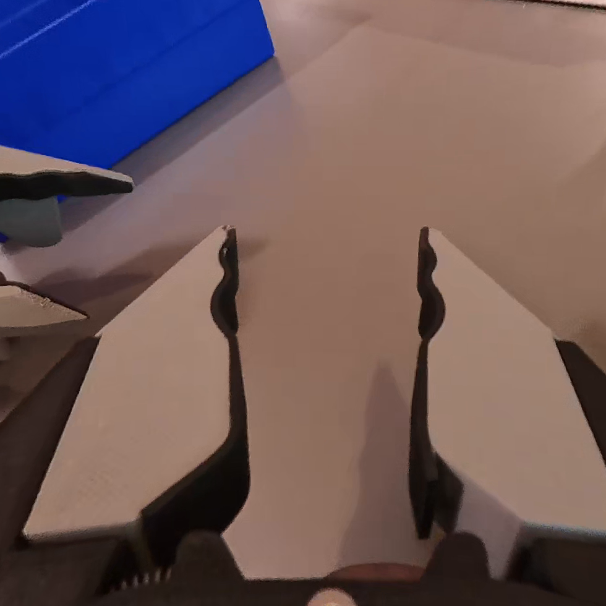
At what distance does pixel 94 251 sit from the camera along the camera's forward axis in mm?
333

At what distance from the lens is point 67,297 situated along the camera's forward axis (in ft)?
1.03

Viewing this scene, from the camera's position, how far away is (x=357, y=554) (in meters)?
0.17

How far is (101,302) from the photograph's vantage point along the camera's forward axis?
0.982ft

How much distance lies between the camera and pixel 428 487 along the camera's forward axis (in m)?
0.07

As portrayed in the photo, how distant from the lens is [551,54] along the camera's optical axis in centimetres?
29.1

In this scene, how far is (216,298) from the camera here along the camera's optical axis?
104 millimetres

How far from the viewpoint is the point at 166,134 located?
1.299ft

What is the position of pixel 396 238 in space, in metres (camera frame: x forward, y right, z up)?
(0.248, 0.048, 0.033)

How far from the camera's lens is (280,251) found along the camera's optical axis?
0.894 ft
